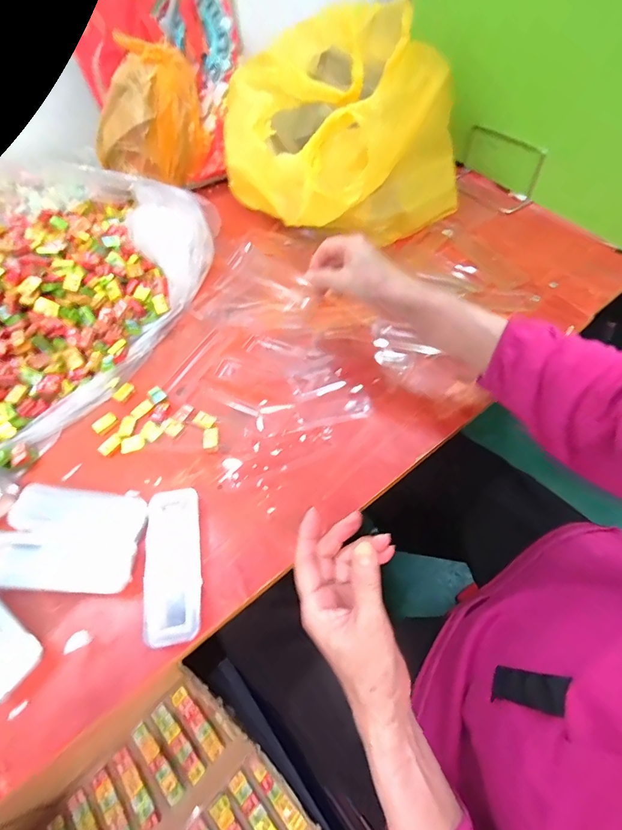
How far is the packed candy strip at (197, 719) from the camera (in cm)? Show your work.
Edges: (174, 692), (218, 755)
Actual span ≈ 12.7 cm
Span in the image = √((218 - 174)² + (755 - 692)²) = 77 px
Focal length ≈ 400 px
Distance = focal length × actual span / span in the image = 400 × 12.7 / 77 = 66.0 cm
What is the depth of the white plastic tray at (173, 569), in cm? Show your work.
Edges: (173, 490), (173, 645)
Actual span ≈ 15.1 cm
Span in the image = 645 - 490 = 155 px
Distance = focal length × actual span / span in the image = 400 × 15.1 / 155 = 39.0 cm
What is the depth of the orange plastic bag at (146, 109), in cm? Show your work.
Edges: (153, 42), (153, 179)
Actual span ≈ 23.9 cm
Span in the image = 179 - 42 = 137 px
Distance = focal length × actual span / span in the image = 400 × 23.9 / 137 = 69.8 cm
